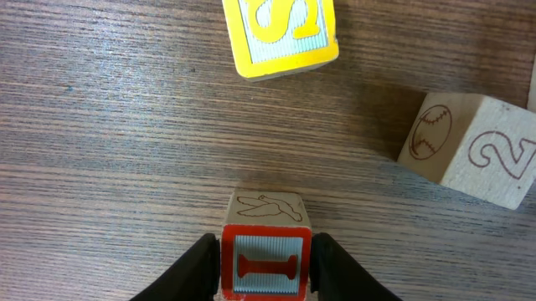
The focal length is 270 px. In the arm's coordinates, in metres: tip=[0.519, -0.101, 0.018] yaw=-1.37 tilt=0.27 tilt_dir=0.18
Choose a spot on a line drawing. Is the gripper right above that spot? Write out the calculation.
Line drawing: at (266, 206)
Going straight down, the gripper lands at: (266, 247)
Offset right in the image: about 0.000 m
Offset up in the image: about 0.011 m
Image right, in the arm's axes = (cos(yaw), sin(yaw)) = (cos(-1.37), sin(-1.37)) = (0.199, -0.980)
Image up, in the arm's axes = (-sin(yaw), cos(yaw)) = (0.980, 0.199)
Move = offset right * image right + offset up * image up = 0.000 * (0.199, -0.980) + 0.011 * (0.980, 0.199) = (0.011, 0.002) m
New position = tip + move = (0.519, -0.101) + (0.011, 0.002) = (0.530, -0.099) m
Length of the move = sqrt(0.011^2 + 0.002^2) = 0.011 m
Lined up (within 0.02 m)? 0.011 < 0.02, so yes
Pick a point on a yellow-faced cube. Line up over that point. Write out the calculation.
Yellow-faced cube: at (281, 29)
Going straight down, the gripper lands at: (266, 247)
Offset right in the image: about 0.004 m
Offset up in the image: about 0.071 m
Image right, in the arm's axes = (cos(yaw), sin(yaw)) = (cos(-1.37), sin(-1.37)) = (0.199, -0.980)
Image up, in the arm's axes = (-sin(yaw), cos(yaw)) = (0.980, 0.199)
Move = offset right * image right + offset up * image up = 0.004 * (0.199, -0.980) + 0.071 * (0.980, 0.199) = (0.070, 0.010) m
New position = tip + move = (0.519, -0.101) + (0.070, 0.010) = (0.589, -0.091) m
Length of the move = sqrt(0.070^2 + 0.010^2) = 0.071 m
Already lined up (within 0.02 m)? 0.071 >= 0.02, so no
